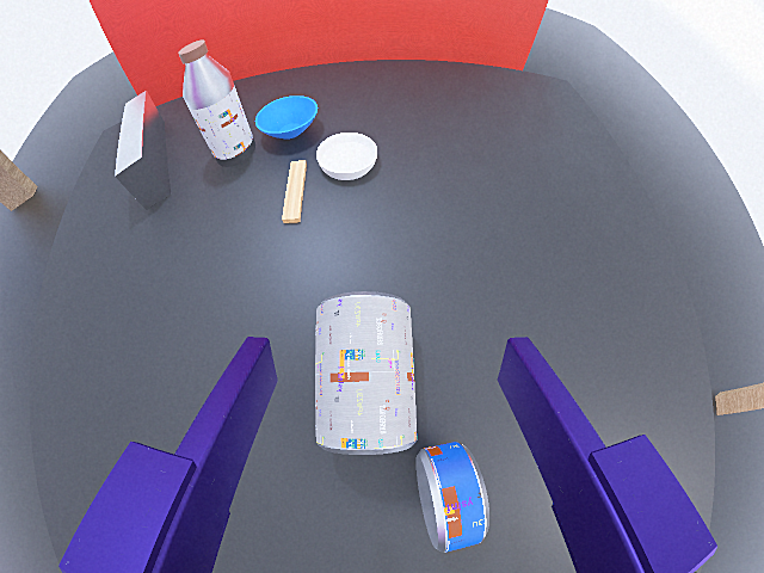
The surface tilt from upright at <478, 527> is 73°.
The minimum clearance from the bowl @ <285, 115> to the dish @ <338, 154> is 0.031m.
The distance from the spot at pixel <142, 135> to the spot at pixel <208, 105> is 0.122m.
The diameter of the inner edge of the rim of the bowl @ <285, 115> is 0.079m.
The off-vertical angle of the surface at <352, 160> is 90°.
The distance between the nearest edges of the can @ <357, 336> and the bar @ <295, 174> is 0.113m.
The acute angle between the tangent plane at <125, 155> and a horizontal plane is 0°.
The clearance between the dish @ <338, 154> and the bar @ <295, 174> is 0.016m.
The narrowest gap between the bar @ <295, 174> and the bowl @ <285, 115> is 0.036m.
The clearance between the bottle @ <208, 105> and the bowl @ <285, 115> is 0.009m.
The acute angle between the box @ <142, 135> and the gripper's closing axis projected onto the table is 60°.
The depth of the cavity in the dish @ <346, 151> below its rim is 0.013m.
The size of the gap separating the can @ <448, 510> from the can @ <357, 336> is 0.009m.
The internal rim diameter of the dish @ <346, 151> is 0.069m.
